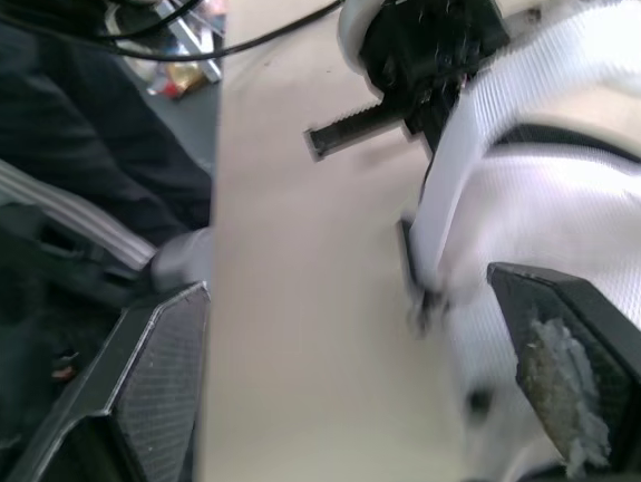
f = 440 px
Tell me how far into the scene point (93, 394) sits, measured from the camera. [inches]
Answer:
About 2.4 inches.
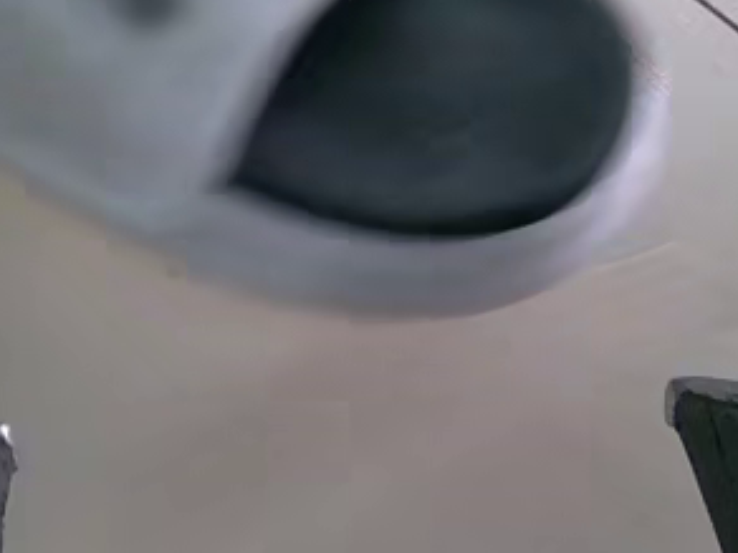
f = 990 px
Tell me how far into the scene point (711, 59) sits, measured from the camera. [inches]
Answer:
About 9.6 inches.
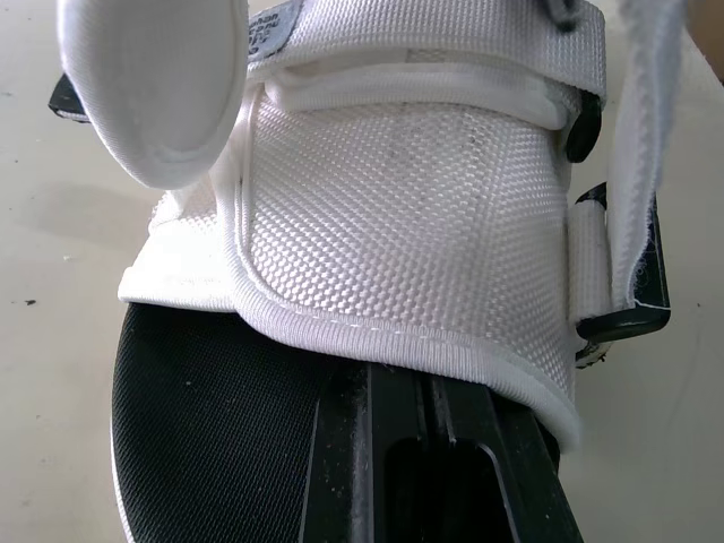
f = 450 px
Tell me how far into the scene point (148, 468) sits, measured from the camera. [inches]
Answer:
About 3.1 inches.
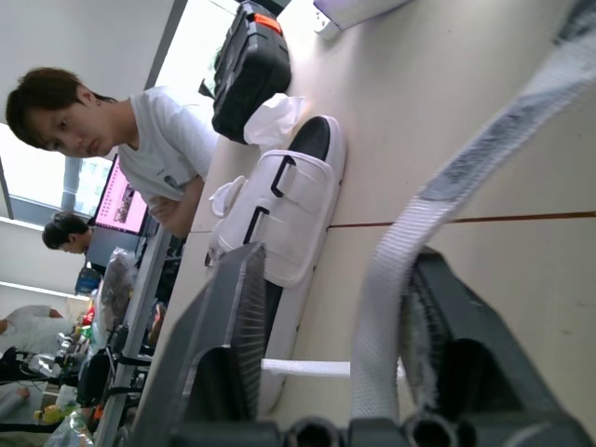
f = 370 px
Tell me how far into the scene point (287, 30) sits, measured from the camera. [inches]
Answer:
About 24.1 inches.
